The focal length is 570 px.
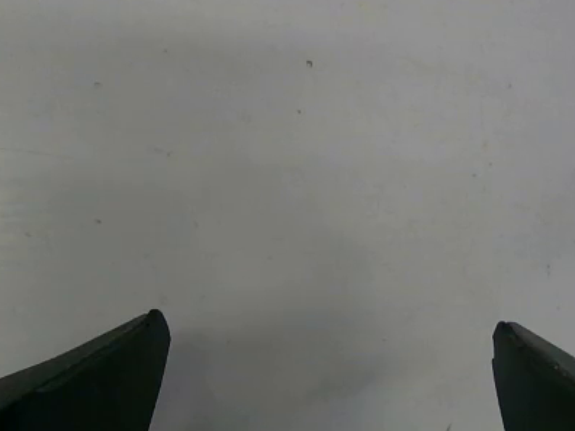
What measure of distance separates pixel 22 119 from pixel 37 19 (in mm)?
35

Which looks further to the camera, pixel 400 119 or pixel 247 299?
pixel 400 119

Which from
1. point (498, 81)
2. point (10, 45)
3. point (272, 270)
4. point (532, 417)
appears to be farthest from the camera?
point (498, 81)

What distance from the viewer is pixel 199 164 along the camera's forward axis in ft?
0.735

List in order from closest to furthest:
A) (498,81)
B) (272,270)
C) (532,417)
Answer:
(532,417)
(272,270)
(498,81)

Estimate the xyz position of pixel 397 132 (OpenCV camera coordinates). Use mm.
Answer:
(52, -39, 267)

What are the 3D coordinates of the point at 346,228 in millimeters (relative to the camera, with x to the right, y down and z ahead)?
(26, 6, 247)

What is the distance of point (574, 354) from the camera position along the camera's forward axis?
0.982ft

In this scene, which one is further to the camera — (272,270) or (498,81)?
(498,81)

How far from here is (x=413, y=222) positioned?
0.864 ft

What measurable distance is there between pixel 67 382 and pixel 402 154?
19.8cm

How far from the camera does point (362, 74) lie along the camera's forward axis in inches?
10.35

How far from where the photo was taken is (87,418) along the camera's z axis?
0.355ft

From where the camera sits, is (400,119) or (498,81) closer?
(400,119)

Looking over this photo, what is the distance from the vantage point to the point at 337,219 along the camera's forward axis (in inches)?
9.69

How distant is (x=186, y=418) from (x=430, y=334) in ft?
0.386

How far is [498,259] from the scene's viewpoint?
284 millimetres

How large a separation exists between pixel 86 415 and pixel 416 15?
0.243 meters

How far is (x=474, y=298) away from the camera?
273 mm

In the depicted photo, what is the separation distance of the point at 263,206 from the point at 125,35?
0.080 m

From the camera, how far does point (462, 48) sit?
29.3cm

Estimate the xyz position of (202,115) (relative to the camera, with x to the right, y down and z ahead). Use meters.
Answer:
(-0.032, -0.038, 0.227)

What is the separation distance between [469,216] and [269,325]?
0.395ft
